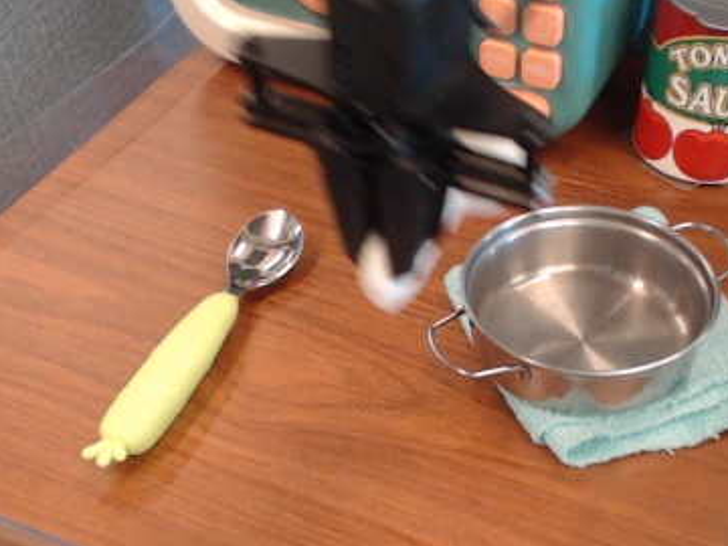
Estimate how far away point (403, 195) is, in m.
0.372
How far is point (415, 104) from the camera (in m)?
0.351
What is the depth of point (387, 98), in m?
0.352
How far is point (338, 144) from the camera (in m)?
0.369
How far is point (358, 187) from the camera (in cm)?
38.1
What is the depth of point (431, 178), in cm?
36.3
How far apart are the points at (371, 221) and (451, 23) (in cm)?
7.1
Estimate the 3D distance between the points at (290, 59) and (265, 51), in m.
0.009
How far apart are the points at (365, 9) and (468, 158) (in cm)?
5.4
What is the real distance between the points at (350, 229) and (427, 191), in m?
0.038
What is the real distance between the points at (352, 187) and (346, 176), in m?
0.004
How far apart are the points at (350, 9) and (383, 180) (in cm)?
7.1
